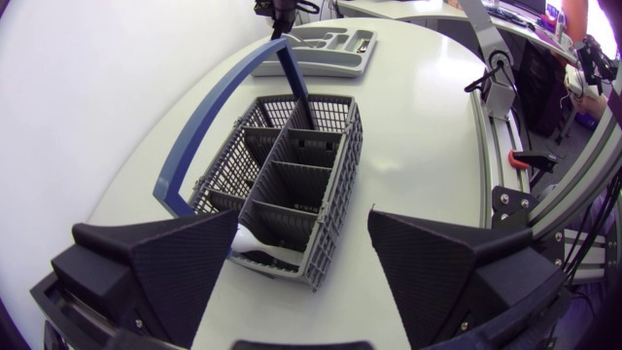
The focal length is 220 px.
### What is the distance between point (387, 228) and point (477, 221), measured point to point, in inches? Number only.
10.4

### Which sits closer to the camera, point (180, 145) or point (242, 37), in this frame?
point (180, 145)

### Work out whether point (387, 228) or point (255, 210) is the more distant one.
point (255, 210)

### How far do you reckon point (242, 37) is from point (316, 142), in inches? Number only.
35.3

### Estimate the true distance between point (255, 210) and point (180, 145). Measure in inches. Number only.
4.5

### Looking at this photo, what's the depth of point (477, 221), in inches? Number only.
9.1

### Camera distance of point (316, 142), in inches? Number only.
10.6

